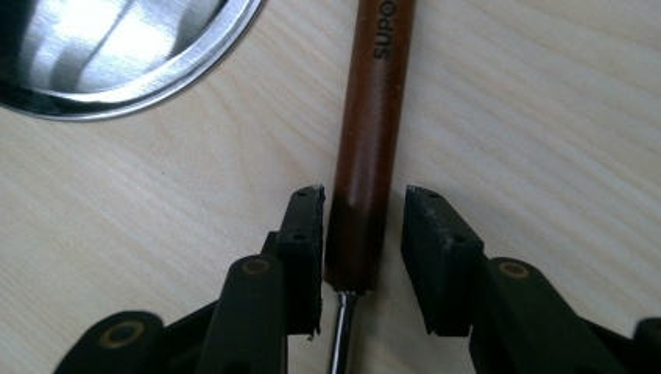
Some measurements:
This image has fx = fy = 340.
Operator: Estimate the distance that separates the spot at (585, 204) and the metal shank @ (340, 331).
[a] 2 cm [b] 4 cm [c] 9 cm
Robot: c
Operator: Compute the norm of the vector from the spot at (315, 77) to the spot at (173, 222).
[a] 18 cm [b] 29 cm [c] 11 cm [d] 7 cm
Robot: d
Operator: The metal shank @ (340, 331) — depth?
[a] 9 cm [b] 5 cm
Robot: a
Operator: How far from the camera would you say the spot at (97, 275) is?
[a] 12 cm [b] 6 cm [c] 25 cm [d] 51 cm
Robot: a
